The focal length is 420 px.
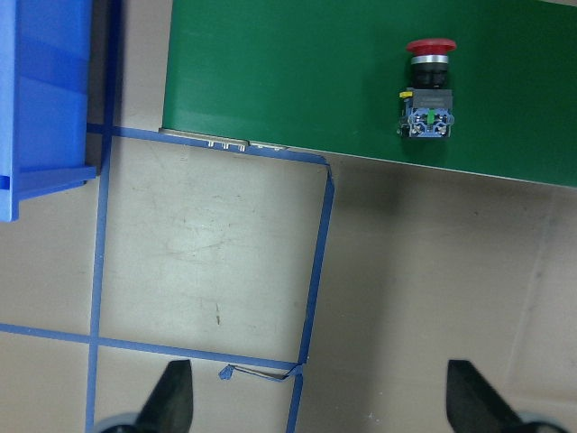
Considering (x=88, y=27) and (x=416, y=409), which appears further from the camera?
(x=416, y=409)

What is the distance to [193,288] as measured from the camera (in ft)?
1.541

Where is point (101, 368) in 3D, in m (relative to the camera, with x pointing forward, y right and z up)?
(0.488, -0.221, -0.175)

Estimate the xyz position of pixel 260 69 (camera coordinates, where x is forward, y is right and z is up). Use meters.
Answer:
(0.358, -0.026, 0.127)

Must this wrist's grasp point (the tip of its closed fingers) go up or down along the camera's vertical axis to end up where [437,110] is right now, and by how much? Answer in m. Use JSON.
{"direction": "up", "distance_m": 0.146}

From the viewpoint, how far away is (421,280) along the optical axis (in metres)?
0.468

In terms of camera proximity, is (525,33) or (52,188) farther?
(52,188)

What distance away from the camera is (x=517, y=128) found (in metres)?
0.367

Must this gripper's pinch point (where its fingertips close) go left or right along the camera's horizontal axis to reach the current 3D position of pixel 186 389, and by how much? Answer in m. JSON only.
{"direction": "left", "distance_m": 0.047}

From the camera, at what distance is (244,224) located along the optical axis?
456 millimetres

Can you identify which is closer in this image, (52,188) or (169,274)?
(52,188)

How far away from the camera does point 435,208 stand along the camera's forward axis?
453 mm

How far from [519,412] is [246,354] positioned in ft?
1.094

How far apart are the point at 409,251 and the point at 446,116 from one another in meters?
0.169

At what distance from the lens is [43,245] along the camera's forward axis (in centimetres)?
46.1

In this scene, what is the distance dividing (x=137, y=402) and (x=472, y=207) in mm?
446

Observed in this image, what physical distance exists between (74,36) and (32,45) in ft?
0.228

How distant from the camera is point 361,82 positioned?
1.182 ft

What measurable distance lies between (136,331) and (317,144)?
0.300 metres

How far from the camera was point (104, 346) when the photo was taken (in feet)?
1.583

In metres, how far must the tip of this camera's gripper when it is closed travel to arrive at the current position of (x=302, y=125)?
0.248

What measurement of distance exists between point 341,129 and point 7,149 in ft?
0.851

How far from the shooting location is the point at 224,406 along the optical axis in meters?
0.496

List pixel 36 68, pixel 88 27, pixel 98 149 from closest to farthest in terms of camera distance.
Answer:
pixel 36 68 → pixel 88 27 → pixel 98 149

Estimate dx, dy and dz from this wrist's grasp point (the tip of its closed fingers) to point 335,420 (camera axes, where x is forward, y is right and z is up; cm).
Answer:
(33.9, 4.1, -18.4)

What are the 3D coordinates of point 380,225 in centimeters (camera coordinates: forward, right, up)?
(45.6, 9.7, -0.8)

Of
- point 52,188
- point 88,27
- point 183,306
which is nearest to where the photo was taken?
point 52,188
